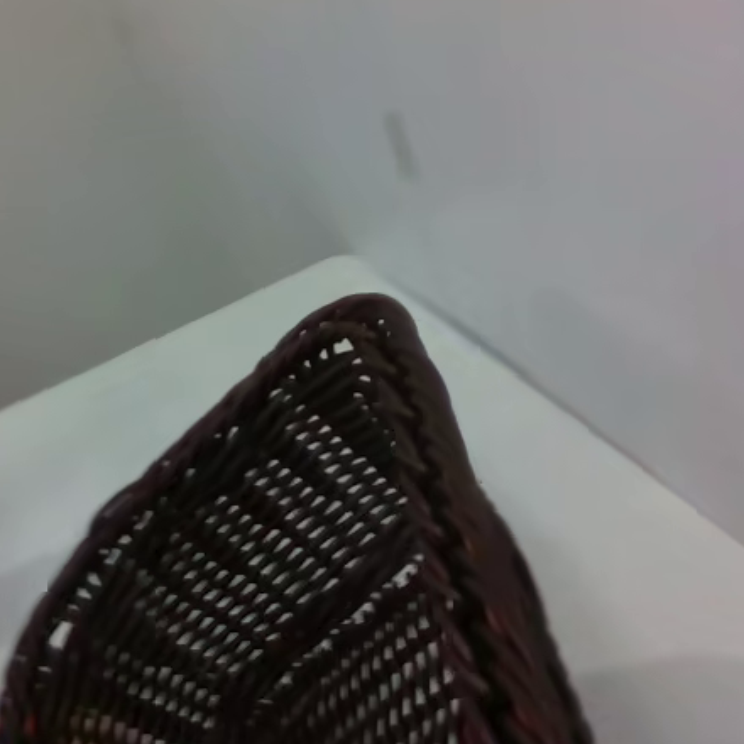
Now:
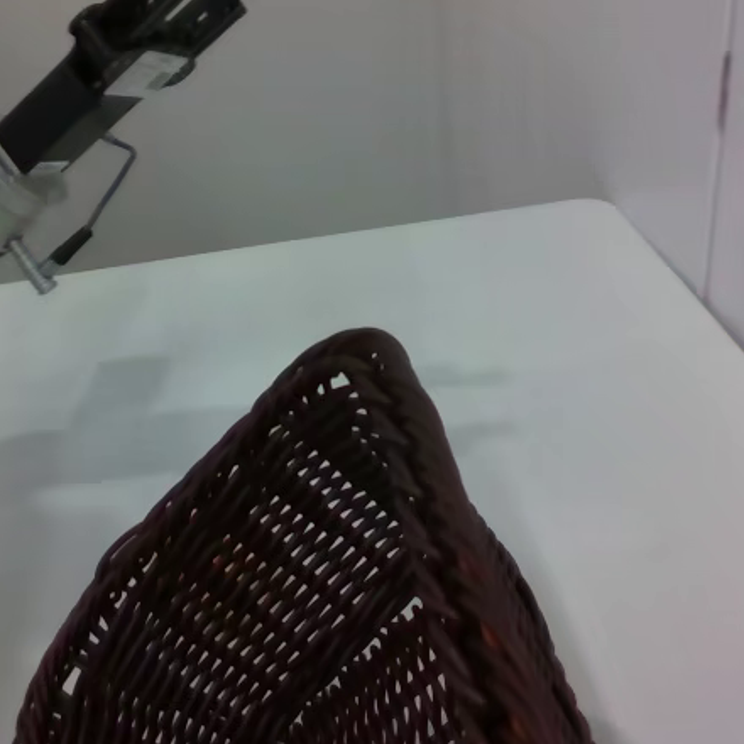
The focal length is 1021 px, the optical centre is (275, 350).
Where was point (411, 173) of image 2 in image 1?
[167, 277]
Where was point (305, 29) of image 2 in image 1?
[23, 176]
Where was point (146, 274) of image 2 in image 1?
out of view
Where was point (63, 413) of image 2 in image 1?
out of view
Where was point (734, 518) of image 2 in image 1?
[517, 506]
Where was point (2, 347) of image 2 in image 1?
out of view
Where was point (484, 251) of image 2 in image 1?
[250, 331]
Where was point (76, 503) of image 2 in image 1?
out of view
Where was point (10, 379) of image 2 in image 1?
out of view
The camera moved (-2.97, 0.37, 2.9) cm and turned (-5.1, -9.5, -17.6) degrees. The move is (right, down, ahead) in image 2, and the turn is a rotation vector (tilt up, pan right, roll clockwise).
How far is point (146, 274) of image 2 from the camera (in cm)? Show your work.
In image 1: out of view, so can't triangulate
Depth by eye ~ 84.7 cm
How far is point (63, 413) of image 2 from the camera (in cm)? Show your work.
In image 1: out of view, so can't triangulate
Depth by eye ~ 68.6 cm
